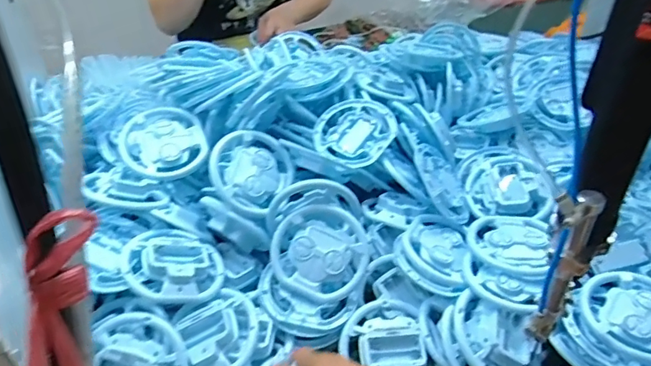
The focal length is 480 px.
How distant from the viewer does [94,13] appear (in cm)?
137.4

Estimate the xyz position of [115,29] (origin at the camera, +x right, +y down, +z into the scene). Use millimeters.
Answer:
(-617, -451, 1418)

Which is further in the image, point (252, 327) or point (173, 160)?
point (173, 160)

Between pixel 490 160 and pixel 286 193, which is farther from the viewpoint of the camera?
pixel 490 160

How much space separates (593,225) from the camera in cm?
32.5

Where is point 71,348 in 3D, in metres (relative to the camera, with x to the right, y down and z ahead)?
(-0.098, 0.064, 0.187)

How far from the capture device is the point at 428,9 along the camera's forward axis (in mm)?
1229

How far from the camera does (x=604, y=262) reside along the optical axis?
0.53m

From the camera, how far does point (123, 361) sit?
439mm

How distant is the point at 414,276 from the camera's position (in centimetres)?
50.8

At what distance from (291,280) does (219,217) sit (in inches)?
4.34

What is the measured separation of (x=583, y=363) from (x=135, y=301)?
44.3 centimetres

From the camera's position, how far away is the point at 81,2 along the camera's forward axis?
135.5 centimetres

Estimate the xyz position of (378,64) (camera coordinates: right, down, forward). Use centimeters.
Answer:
(8.4, -18.7, 75.9)

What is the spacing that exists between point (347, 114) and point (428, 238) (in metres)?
0.20

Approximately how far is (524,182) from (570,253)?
0.894 ft

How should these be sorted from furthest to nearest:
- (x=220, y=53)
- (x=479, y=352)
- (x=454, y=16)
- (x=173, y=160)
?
(x=454, y=16)
(x=220, y=53)
(x=173, y=160)
(x=479, y=352)

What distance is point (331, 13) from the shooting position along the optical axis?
1.34 meters

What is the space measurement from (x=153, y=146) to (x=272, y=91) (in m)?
0.16

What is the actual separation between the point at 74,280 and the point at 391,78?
57.7 centimetres

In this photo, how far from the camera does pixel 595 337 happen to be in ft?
1.51

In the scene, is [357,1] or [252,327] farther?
[357,1]

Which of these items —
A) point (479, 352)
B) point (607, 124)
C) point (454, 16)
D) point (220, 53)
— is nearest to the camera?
point (607, 124)
